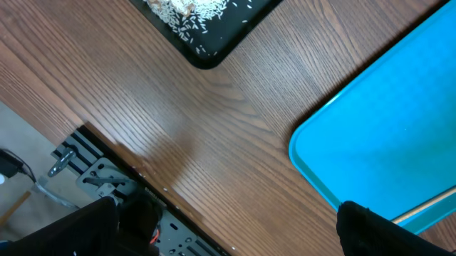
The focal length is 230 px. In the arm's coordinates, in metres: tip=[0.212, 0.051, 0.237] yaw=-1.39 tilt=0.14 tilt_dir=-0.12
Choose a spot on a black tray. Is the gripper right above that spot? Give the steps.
Black tray: pixel (229, 30)
Going straight down, the gripper lands at: (221, 97)
Gap right in the image ~ 0.010 m
Gap up in the image ~ 0.089 m
Image right, in the arm's axes = (cos(yaw), sin(yaw)) = (cos(-1.39), sin(-1.39)) = (0.180, -0.984)
Image up, in the arm's axes = (-sin(yaw), cos(yaw)) = (0.984, 0.180)
Move = gap right * image right + gap up * image up = 0.010 * (0.180, -0.984) + 0.089 * (0.984, 0.180) = (0.089, 0.006) m
Target = tip + move = (0.212, 0.051) + (0.089, 0.006) = (0.301, 0.057) m
Distance to move = sqrt(0.089**2 + 0.006**2) = 0.089 m
Lined up (within 0.02 m)? 0.089 >= 0.02, so no
